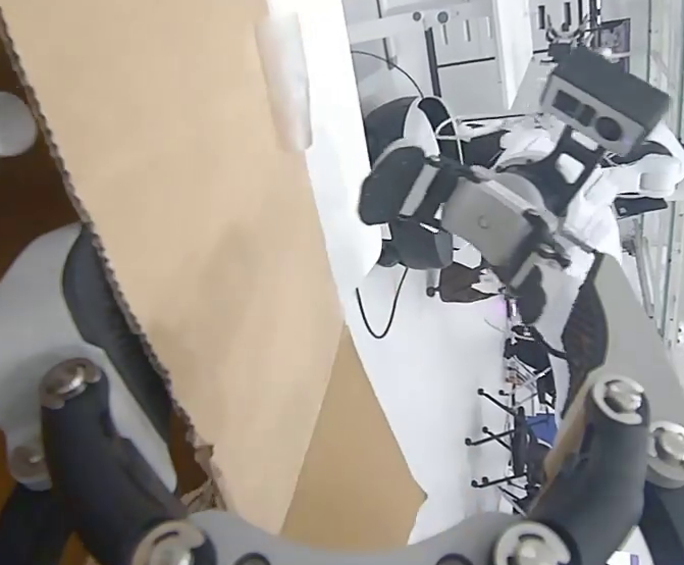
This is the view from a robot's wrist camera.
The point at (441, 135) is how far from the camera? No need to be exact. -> roughly 200 cm
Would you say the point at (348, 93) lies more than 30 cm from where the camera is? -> yes
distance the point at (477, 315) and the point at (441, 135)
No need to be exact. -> roughly 233 cm
